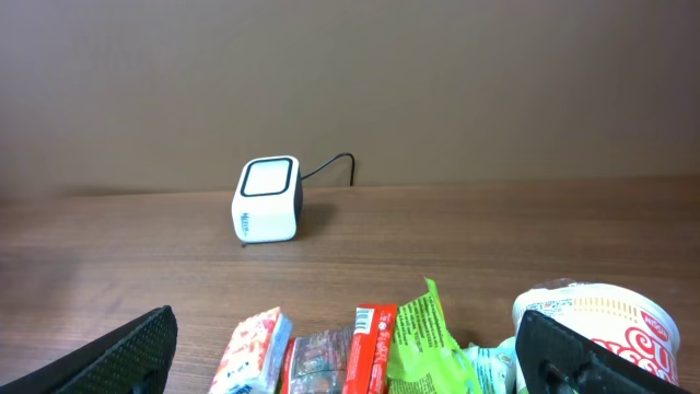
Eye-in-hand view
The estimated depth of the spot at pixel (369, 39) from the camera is 54.0 cm.
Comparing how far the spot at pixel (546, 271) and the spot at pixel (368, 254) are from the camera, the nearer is the spot at pixel (546, 271).
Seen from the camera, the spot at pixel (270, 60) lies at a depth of 58.0 cm.
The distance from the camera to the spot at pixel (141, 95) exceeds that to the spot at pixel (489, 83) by 10.7 cm.
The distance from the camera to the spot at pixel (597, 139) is 55.1 cm.
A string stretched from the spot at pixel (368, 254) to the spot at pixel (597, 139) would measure 41.3 cm.
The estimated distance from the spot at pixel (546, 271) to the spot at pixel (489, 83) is 29.9 cm.
